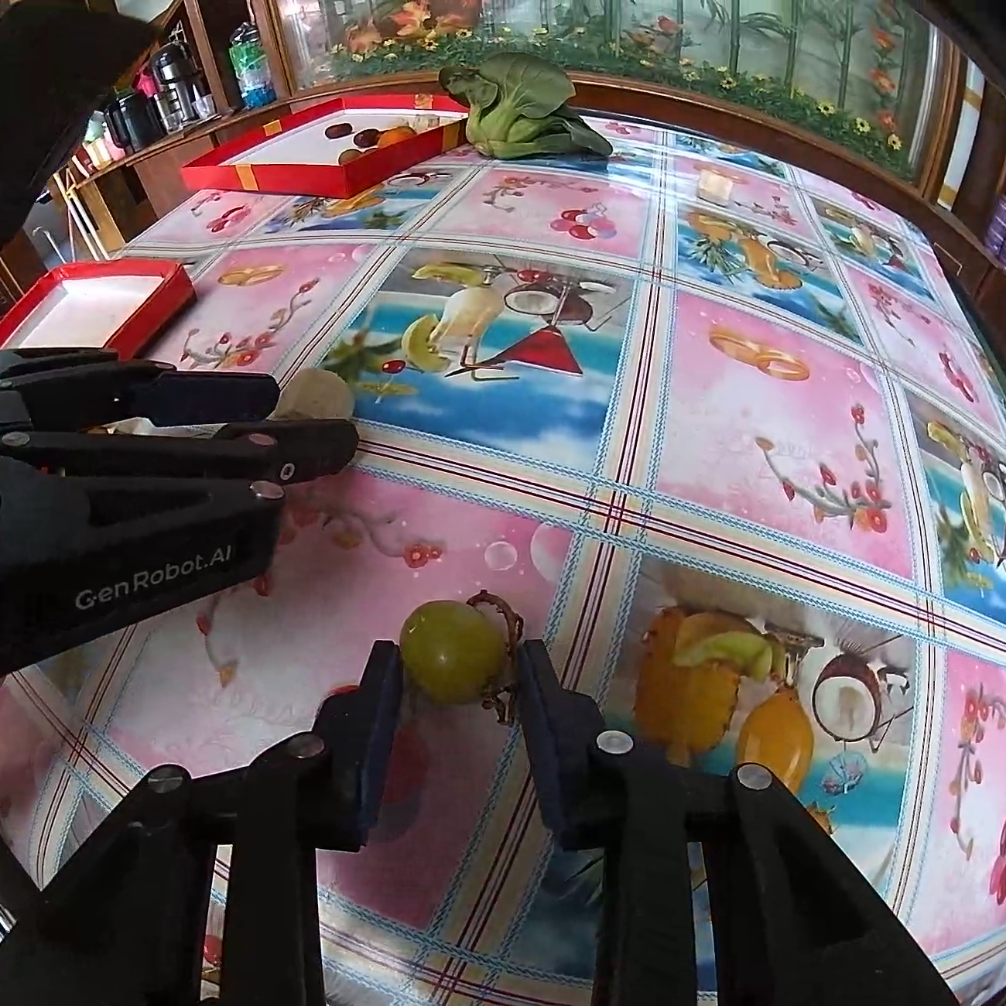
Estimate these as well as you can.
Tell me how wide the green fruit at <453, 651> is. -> 25 mm
